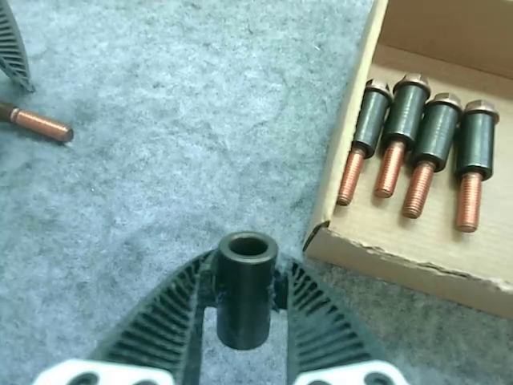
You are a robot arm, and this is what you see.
Q1. Would a 4 centimetres slot accommodate the sleeve widthwise?
A1. Yes.

Q2. The sleeve, length end to end? No need to be exact. Write numbers in words.
A2. Four centimetres.

Q3. Looking at this photo, what's the depth of the sleeve? No need to be exact. Write numbers in words.
A3. Eleven centimetres.

